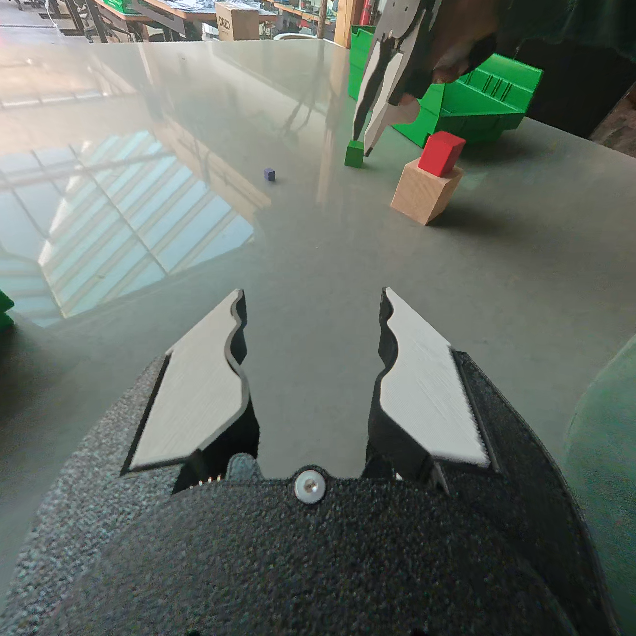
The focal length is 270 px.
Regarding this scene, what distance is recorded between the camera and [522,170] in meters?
0.444

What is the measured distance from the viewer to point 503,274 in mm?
282

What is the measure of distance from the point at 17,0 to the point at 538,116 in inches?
287.89

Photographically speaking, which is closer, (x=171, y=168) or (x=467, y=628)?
(x=467, y=628)

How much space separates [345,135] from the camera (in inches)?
17.81

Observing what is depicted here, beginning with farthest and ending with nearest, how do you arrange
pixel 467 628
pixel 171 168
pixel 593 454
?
pixel 171 168 > pixel 593 454 > pixel 467 628

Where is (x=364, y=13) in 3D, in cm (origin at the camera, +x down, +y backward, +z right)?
(-218.6, -191.5, 33.4)

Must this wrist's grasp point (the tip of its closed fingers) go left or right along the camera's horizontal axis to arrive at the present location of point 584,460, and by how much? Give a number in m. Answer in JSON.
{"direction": "right", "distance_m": 0.173}

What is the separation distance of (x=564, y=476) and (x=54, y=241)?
43.6 centimetres

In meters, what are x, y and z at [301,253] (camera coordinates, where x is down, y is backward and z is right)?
(-0.064, -0.267, -0.017)

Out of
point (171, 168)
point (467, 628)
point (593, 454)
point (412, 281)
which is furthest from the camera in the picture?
point (171, 168)

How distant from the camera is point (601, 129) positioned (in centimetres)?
446.8

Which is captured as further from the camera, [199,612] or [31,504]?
[31,504]

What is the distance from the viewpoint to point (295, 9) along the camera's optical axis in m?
3.695

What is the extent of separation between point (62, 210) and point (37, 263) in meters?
0.076

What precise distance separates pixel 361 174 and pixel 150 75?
489 mm

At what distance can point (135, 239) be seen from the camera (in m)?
0.252

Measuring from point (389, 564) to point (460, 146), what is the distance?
0.345 metres

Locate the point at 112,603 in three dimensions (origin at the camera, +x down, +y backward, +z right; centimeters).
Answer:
(4.1, -3.9, -3.0)

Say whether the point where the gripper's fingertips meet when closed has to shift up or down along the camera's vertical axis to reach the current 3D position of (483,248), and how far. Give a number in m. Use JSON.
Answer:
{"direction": "up", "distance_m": 0.065}

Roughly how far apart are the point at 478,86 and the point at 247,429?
734mm

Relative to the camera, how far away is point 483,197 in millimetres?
377

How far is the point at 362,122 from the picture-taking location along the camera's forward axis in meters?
0.368

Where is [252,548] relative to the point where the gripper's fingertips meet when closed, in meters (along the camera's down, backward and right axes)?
(0.052, 0.109, -0.011)

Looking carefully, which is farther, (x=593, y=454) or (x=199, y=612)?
(x=593, y=454)

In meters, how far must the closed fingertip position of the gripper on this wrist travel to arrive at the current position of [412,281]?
0.144

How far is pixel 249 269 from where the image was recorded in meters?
0.247
